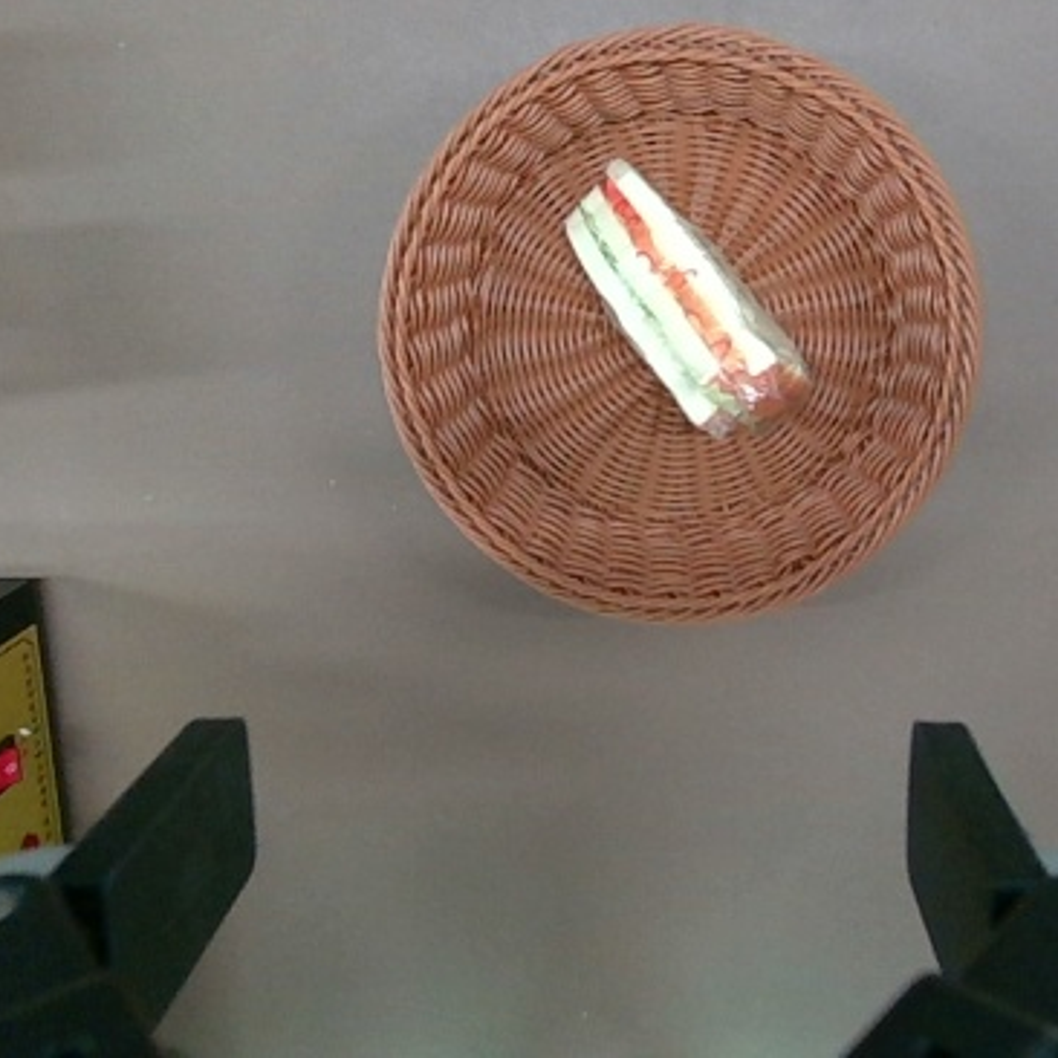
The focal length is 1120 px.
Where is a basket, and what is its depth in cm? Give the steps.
Location: (544, 437)
Opposite edges: (383, 323), (978, 323)
Span in pixels = 978 - 383 = 595 px
Real span ≈ 29.0 cm
Distance = focal length * real span / span in pixels = 1120 * 29.0 / 595 = 54.6 cm
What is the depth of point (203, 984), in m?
0.671
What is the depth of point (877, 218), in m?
0.566
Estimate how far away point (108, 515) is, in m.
0.623
